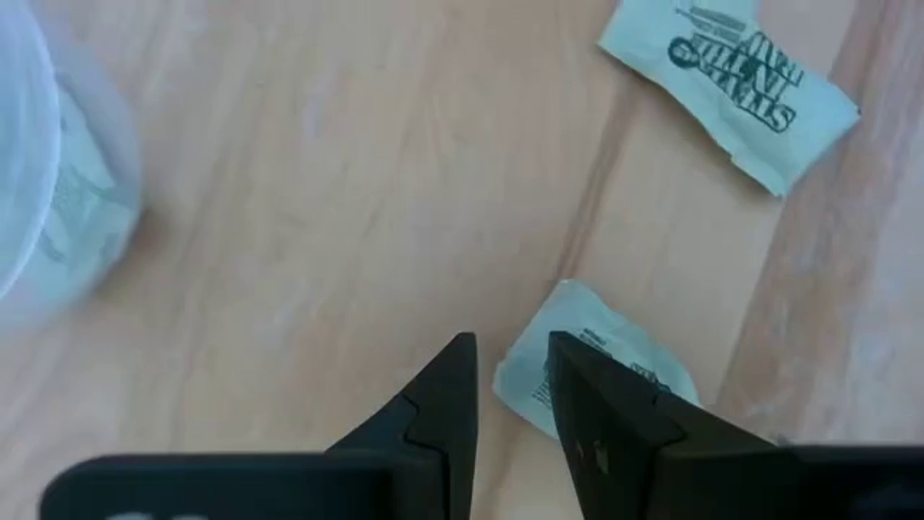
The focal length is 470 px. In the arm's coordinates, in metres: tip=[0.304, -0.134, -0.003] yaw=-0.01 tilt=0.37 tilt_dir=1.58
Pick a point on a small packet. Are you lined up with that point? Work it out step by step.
Small packet: at (774, 114)
Going straight down, the gripper lands at: (509, 346)
Gap right in the image: about 0.059 m
Gap up in the image: about 0.052 m
Image right, in the arm's axes = (cos(yaw), sin(yaw)) = (cos(-0.01), sin(-0.01)) = (1.000, -0.010)
Image up, in the arm's axes = (-sin(yaw), cos(yaw)) = (0.010, 1.000)
Move = gap right * image right + gap up * image up = 0.059 * (1.000, -0.010) + 0.052 * (0.010, 1.000) = (0.060, 0.051) m
New position = tip + move = (0.304, -0.134) + (0.060, 0.051) = (0.364, -0.083) m
Distance to move = sqrt(0.060^2 + 0.051^2) = 0.079 m
Lined up (within 0.02 m)? 0.079 >= 0.02, so no
